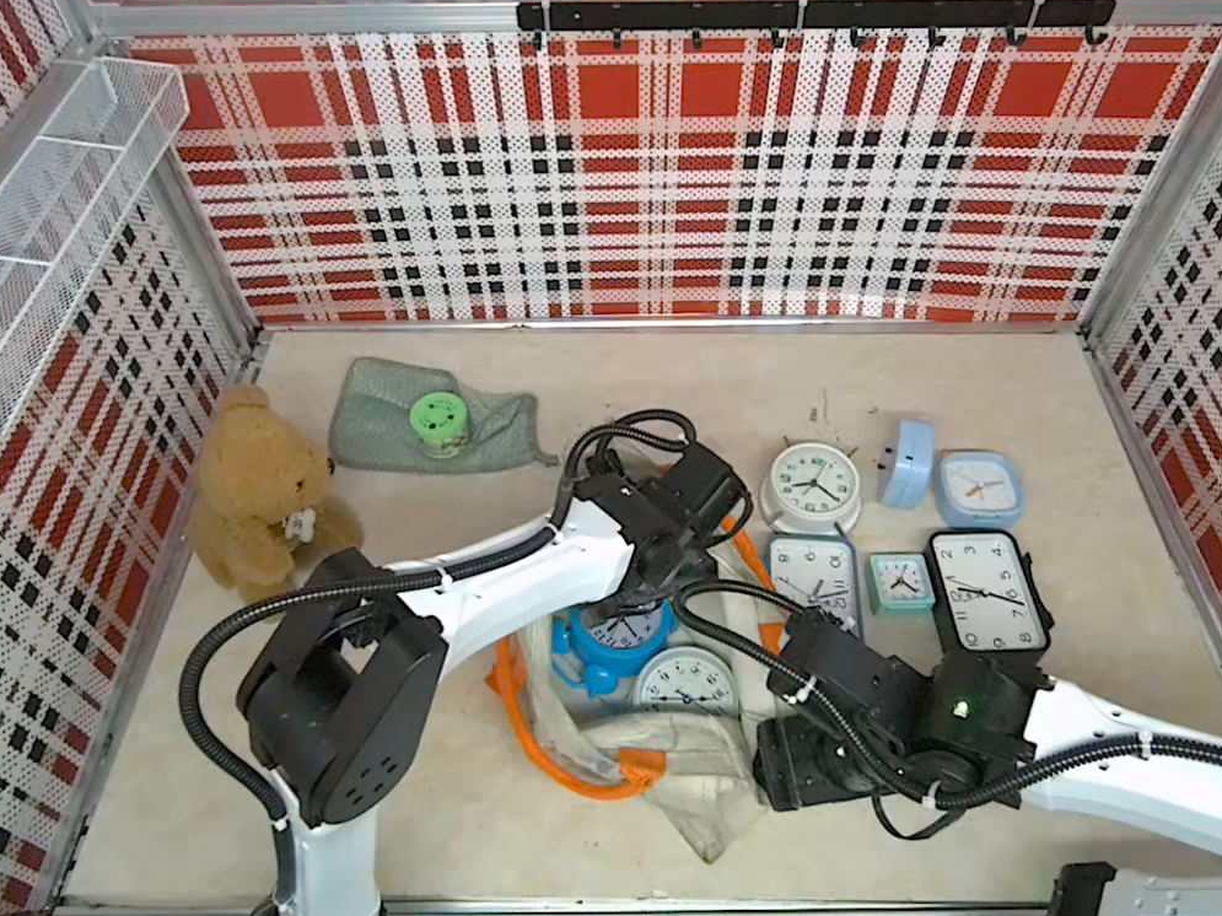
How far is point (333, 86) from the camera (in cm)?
99.8
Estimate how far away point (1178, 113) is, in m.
1.020
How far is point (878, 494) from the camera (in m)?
1.034
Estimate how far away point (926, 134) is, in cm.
105.7
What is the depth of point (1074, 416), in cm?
113.2
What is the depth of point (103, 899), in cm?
80.4
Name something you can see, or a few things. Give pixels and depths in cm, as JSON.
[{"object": "black hook rail", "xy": [1018, 15], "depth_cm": 90.5}]
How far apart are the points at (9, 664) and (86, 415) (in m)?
0.250
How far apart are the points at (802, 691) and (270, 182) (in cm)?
88.3
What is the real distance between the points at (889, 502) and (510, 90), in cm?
63.1
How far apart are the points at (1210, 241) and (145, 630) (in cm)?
128.7
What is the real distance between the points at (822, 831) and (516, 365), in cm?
68.0
